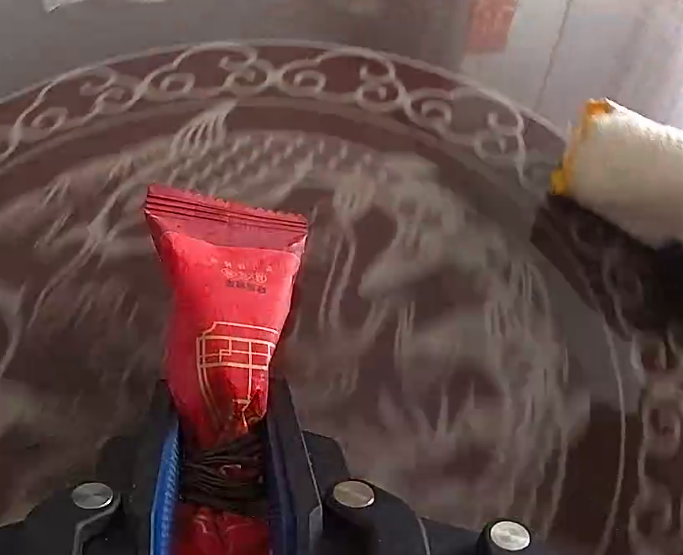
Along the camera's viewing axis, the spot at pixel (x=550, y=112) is 227 millimeters out.
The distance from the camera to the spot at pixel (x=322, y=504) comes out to 77 millimeters.
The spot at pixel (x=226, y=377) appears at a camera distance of 96 millimeters.
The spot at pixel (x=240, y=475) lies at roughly 94 millimeters from the camera.
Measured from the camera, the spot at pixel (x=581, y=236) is 183 millimeters away.
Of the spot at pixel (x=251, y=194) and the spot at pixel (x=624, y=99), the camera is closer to the spot at pixel (x=251, y=194).
